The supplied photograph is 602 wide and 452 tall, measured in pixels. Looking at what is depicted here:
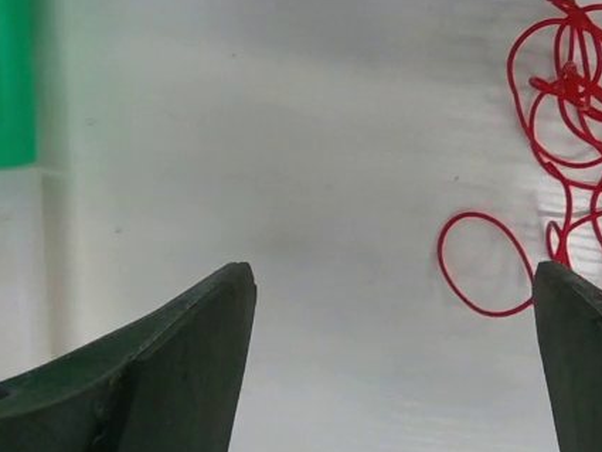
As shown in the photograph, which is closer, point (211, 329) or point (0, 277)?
point (211, 329)

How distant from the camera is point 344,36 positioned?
8.61 inches

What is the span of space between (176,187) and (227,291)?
0.13m

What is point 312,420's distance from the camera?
0.26 metres

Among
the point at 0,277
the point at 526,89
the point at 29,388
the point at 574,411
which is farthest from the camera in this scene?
the point at 0,277

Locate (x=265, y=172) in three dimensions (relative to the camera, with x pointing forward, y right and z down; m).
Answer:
(0.238, -0.013, -0.021)

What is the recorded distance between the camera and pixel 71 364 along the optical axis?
0.310 feet

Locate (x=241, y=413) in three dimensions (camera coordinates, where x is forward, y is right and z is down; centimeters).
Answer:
(26.6, -2.4, 7.8)

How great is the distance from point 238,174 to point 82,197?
0.06 metres

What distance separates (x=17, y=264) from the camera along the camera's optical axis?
23.4 centimetres

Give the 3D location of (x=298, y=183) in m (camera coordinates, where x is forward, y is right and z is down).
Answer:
(0.236, 0.000, -0.016)

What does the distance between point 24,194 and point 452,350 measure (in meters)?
0.17

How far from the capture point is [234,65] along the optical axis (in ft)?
0.76

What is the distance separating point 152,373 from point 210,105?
0.16 meters

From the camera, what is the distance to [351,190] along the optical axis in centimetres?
23.2

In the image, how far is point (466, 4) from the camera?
0.21m

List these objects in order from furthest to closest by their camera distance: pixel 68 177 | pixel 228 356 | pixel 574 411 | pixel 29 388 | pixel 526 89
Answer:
pixel 68 177 → pixel 526 89 → pixel 228 356 → pixel 574 411 → pixel 29 388

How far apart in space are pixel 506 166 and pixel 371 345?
3.48 inches

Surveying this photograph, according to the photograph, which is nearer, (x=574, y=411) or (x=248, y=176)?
(x=574, y=411)

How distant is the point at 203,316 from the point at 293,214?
128mm

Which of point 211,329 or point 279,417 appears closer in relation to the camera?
point 211,329

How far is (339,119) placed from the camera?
0.23 m

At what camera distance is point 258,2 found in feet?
0.73
